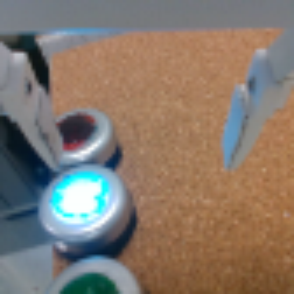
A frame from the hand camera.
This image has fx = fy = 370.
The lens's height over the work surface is 25.4 cm.
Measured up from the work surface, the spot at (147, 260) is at 0.0 cm.
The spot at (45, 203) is 4.4 cm above the work surface.
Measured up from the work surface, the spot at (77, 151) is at 3.8 cm.
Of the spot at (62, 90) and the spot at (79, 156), the spot at (79, 156) is higher.
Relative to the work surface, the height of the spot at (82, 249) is 2.4 cm.
